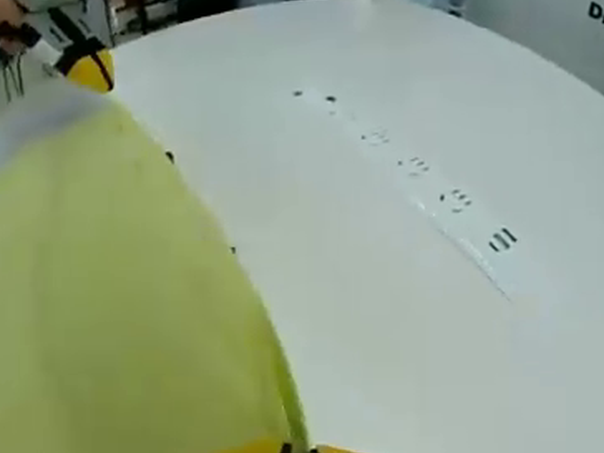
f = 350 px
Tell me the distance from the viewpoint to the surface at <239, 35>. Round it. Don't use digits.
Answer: Fifty centimetres.
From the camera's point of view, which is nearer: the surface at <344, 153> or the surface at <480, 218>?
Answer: The surface at <480, 218>.
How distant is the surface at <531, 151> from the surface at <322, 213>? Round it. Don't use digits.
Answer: Twenty-three centimetres.
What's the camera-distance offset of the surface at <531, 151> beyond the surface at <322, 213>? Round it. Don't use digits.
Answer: Six centimetres.
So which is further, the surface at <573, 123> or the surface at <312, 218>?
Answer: The surface at <573, 123>.
